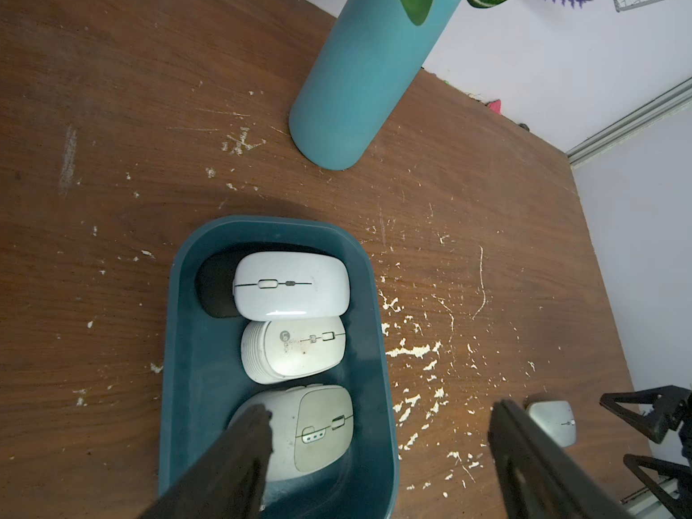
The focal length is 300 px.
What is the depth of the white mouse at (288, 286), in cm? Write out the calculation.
True span ≈ 10.3 cm
Edges: (233, 286), (348, 286)
Span in pixels = 348 − 233 = 115 px
Distance = focal length × true span / span in pixels = 300 × 10.3 / 115 = 26.9 cm
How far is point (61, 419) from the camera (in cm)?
20.2
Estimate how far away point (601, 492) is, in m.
0.060
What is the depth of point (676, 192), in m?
0.648
